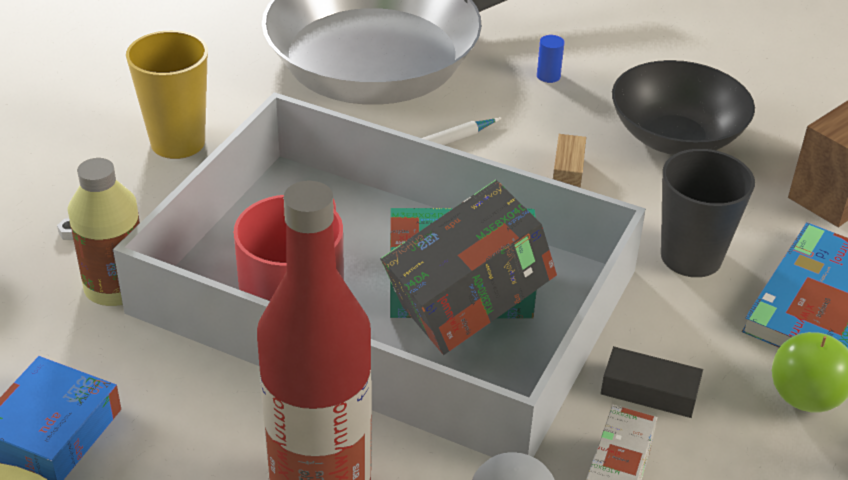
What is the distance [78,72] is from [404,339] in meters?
0.537

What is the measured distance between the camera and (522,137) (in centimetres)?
134.9

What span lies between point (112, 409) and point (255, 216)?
20.4cm

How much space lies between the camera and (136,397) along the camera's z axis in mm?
1066

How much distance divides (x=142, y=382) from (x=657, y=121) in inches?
24.00

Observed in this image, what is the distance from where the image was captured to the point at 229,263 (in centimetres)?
118.7

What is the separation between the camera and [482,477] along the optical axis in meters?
0.942

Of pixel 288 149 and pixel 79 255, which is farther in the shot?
pixel 288 149

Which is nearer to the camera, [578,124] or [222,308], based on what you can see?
[222,308]

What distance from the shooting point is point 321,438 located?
2.901 ft

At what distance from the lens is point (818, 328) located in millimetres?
1122

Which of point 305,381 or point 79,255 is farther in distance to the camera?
point 79,255

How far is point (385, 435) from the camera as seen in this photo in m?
1.043

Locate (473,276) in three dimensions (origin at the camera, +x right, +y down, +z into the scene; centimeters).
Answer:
(3.8, 2.8, 101.3)

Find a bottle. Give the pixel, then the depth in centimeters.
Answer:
(100,228), 108.7 centimeters

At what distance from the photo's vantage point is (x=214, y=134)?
1339mm

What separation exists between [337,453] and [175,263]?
1.149 ft

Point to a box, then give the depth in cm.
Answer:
[470,266], 101.1 cm

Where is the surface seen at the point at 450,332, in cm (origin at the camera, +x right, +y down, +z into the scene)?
(2.1, 7.4, 104.0)
